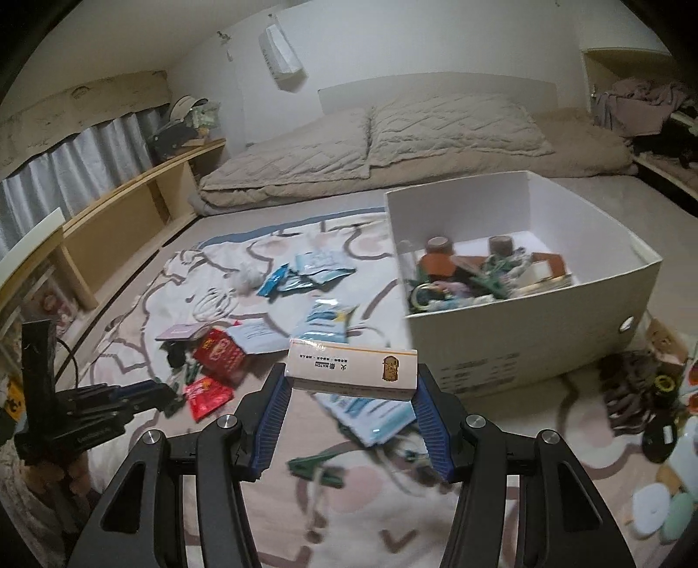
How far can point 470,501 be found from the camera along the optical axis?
4.4 cm

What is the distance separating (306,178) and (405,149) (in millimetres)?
357

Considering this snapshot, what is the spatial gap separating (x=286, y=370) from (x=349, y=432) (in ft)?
0.516

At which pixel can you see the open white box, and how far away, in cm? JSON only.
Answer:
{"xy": [523, 349], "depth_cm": 18.0}

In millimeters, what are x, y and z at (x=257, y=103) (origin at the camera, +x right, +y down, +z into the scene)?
(-472, -984, 1019)

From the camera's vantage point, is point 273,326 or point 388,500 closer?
point 388,500

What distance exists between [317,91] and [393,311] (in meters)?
1.174

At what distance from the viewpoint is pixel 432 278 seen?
373 millimetres

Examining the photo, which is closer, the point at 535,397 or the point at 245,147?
the point at 535,397

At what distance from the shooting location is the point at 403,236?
17.69 inches

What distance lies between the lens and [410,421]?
0.695ft

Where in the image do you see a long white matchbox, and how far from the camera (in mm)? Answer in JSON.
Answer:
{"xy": [351, 369], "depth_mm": 106}

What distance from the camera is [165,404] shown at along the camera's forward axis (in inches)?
8.10

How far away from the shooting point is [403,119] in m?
0.794

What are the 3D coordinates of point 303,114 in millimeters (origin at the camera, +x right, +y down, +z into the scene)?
(-230, -889, 1046)

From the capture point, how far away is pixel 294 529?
0.524 ft

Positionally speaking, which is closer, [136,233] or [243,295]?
[243,295]

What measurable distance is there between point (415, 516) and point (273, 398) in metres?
0.165

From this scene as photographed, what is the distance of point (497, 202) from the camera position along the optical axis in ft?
1.284
